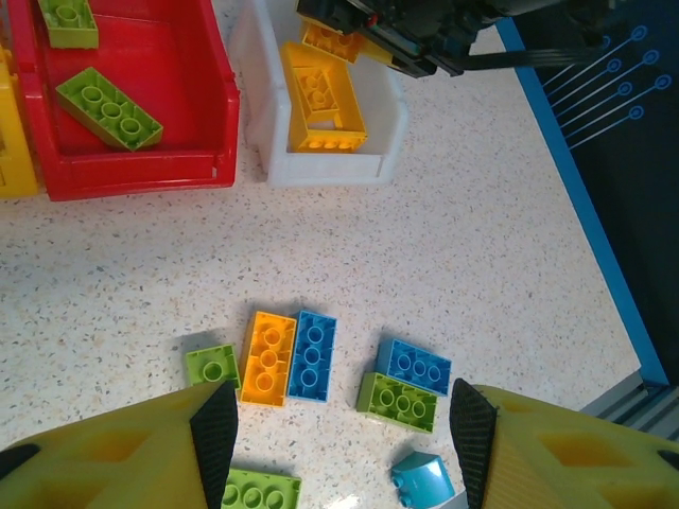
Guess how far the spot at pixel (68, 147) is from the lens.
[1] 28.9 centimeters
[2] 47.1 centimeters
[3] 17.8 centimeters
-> 1
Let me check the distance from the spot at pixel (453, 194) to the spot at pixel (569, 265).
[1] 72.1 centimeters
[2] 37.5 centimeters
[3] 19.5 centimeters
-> 3
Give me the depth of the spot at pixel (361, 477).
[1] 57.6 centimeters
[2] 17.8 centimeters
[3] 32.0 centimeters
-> 3
